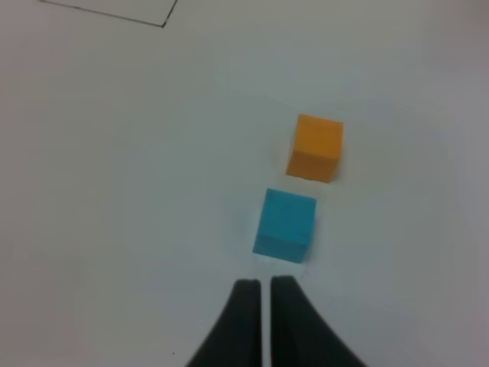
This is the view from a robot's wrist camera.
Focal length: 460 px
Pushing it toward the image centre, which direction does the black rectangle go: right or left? right
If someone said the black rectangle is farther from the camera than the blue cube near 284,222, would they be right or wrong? right
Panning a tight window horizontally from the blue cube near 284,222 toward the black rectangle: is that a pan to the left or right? left
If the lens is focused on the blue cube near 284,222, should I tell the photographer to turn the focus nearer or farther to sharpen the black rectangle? farther
